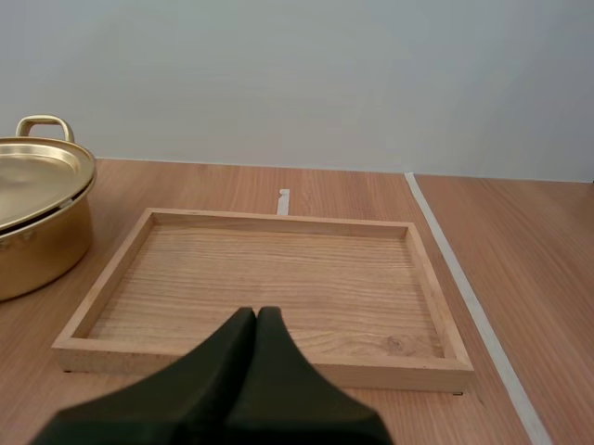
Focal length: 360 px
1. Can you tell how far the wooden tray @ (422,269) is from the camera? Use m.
0.297
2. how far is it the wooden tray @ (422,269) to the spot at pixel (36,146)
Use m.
0.367
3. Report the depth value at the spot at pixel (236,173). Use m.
0.460
